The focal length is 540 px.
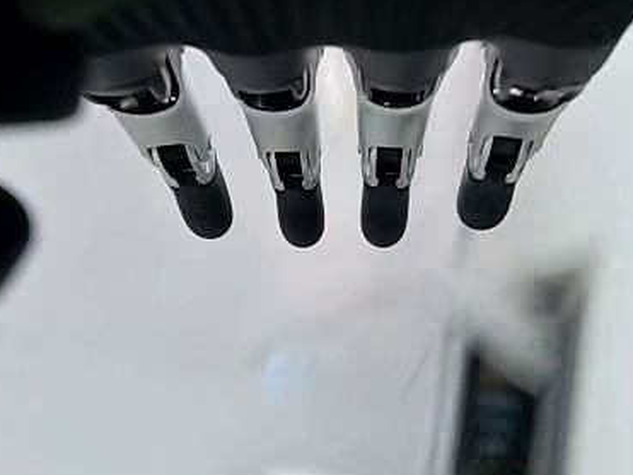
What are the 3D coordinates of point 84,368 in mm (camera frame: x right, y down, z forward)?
(-312, 177, 740)

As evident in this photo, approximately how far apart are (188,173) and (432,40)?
0.09 metres

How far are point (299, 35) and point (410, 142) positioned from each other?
0.08 meters

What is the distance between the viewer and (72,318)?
74.9 cm

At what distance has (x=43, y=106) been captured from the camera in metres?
0.07

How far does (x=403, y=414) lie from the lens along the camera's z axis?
0.72 m

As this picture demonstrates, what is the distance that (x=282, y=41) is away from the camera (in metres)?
0.07

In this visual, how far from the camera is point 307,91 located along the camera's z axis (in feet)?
0.36

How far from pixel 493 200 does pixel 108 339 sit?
2.274 ft

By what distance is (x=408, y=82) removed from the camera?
9.5 cm

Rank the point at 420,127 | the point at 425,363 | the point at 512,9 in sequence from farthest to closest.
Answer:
the point at 425,363, the point at 420,127, the point at 512,9

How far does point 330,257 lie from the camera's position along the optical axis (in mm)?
738

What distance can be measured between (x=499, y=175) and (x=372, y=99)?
0.05 metres

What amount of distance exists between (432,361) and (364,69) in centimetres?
67.6

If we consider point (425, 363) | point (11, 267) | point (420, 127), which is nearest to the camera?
point (11, 267)

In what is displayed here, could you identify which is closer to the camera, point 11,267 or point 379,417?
point 11,267

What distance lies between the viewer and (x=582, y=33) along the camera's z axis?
0.06 m

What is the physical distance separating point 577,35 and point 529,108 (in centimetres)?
4.5

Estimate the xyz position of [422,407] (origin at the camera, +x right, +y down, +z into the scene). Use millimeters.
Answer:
(144, 232, 716)

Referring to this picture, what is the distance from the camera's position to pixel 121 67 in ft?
0.30

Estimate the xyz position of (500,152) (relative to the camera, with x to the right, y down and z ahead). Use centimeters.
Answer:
(4.6, -2.1, 13.5)

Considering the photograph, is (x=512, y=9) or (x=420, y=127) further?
(x=420, y=127)

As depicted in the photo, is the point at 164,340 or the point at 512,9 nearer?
the point at 512,9
